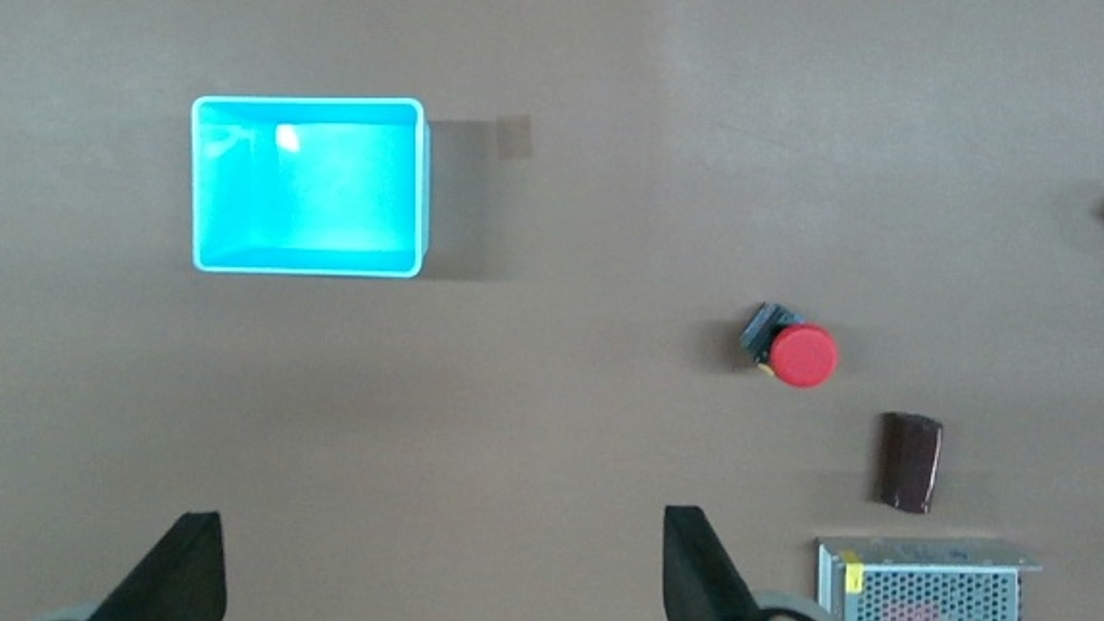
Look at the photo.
Measured across, the red button comes to 4.1 cm.
The red button has a depth from the camera of 44.7 cm.
